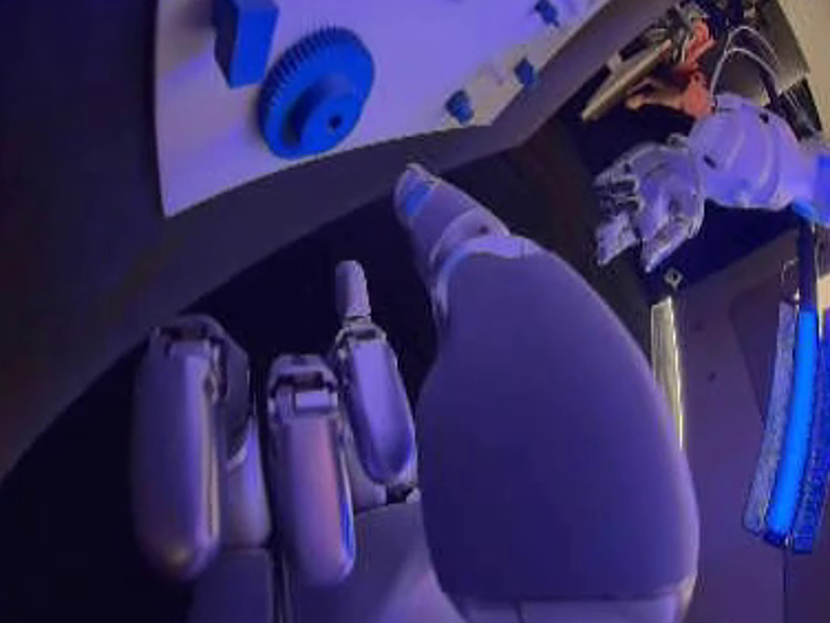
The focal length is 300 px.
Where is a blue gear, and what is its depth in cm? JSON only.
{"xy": [318, 89], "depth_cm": 11.0}
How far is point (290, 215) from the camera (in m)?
0.218
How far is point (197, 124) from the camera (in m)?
0.087
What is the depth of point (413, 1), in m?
0.114
